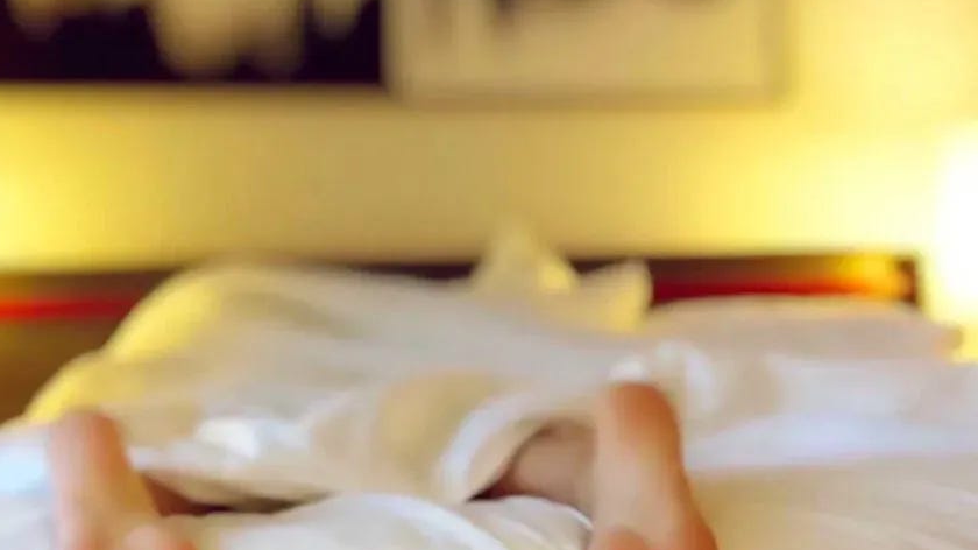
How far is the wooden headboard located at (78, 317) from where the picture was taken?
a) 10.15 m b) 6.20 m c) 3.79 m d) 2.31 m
c

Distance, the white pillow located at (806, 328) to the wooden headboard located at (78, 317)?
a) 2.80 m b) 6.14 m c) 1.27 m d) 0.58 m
c

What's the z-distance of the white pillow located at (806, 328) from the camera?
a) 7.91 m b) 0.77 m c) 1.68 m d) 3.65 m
d

